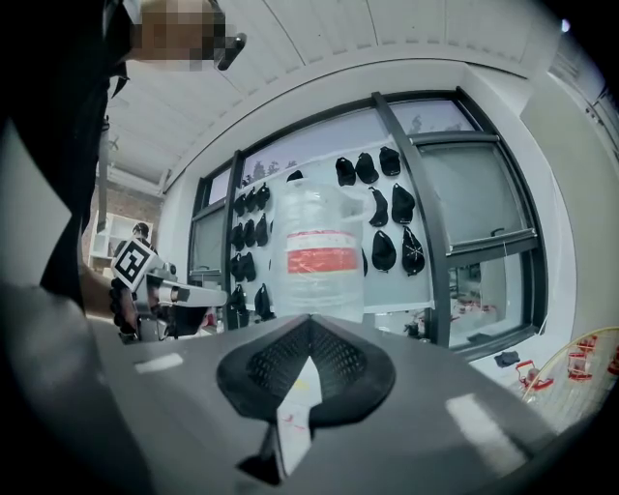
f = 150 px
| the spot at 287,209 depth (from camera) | 16 in. |
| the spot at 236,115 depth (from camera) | 49 in. |
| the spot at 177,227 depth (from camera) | 64 in. |
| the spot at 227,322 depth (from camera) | 48 in. |
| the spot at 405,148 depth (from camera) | 32 in. |
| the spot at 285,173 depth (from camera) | 51 in. |
